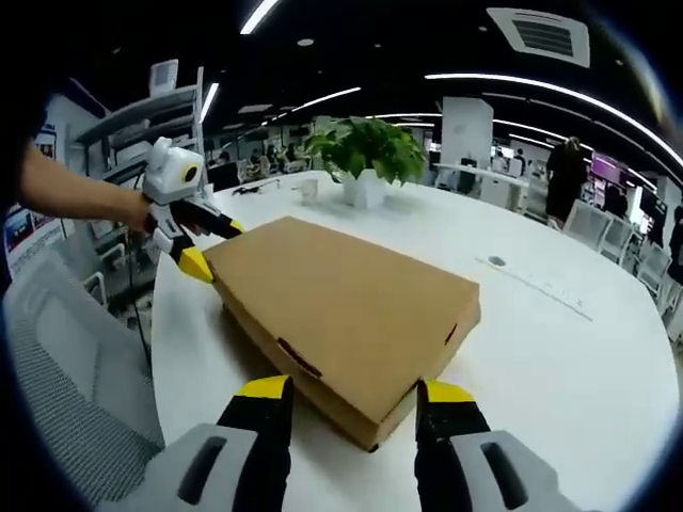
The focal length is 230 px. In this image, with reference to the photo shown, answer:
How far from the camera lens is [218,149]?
4.888 meters

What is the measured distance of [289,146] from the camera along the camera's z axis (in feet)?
17.874

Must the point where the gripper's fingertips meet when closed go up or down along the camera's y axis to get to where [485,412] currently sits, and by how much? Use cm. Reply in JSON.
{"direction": "down", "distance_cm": 7.6}

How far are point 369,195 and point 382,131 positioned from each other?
20.8 cm

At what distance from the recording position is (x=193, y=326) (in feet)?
0.853

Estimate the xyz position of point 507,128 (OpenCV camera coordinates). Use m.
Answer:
(4.179, -3.910, 4.025)

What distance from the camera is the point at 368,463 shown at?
133 millimetres

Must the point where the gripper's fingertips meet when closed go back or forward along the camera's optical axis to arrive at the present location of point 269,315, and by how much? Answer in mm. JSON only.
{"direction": "forward", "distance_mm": 28}

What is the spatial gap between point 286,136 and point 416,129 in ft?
12.203

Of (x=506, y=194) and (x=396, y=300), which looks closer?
(x=396, y=300)

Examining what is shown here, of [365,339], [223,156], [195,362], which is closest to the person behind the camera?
[365,339]

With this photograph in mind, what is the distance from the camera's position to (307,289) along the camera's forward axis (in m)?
0.180

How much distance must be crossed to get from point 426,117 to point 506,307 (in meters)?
6.498

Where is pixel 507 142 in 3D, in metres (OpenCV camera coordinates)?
(4.253, -3.599, 4.289)

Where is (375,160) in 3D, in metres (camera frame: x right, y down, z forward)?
(0.064, -0.309, 0.558)

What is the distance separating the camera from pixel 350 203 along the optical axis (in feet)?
2.359

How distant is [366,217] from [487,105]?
5674mm

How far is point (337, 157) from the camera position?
591 mm

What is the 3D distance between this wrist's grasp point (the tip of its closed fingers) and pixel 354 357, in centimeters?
1.8

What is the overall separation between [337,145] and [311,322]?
1.912 ft

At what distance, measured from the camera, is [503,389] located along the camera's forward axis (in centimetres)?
17.4

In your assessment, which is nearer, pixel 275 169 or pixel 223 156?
pixel 223 156

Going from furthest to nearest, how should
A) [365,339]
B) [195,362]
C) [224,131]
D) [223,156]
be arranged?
[224,131] → [223,156] → [195,362] → [365,339]

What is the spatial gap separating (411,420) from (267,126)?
7.157 meters

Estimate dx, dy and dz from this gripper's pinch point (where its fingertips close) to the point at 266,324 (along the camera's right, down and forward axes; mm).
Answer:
(-71, -20, 20)

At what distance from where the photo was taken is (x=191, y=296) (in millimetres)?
320
